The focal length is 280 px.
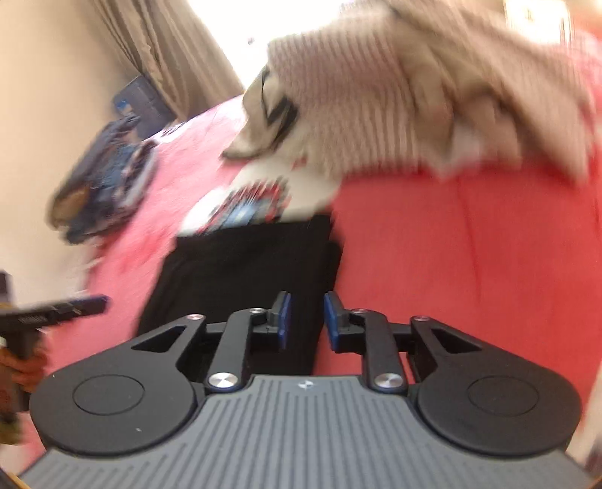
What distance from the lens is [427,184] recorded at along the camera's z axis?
11.41 inches

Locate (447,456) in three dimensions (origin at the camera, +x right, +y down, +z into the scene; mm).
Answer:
(24, 38, 33)

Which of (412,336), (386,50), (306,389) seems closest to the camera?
(306,389)

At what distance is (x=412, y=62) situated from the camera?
0.234m

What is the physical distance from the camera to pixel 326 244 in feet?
0.861

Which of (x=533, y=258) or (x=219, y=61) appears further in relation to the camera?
(x=219, y=61)

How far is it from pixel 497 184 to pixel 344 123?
0.640ft

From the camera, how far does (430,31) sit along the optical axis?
0.691 feet

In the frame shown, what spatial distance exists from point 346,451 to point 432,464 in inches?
0.60

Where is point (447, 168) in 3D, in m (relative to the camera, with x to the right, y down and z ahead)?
(0.157, -0.080, 0.281)

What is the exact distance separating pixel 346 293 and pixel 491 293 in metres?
0.129

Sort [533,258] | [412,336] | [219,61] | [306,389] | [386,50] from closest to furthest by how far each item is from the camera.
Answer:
[306,389], [412,336], [533,258], [386,50], [219,61]

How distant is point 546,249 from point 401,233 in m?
0.148

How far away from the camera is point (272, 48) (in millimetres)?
288

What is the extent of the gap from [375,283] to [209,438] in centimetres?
22.0

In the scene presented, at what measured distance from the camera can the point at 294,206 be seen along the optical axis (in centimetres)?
35.2

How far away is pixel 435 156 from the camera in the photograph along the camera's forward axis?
0.919ft

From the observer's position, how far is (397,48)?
230 mm

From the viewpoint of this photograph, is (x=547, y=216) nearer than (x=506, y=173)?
Yes

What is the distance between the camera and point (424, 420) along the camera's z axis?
0.144ft

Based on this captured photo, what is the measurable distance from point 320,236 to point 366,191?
9.1cm

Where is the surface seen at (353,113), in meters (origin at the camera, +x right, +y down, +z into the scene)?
(0.056, -0.154, 0.316)

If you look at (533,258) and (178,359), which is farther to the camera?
(533,258)
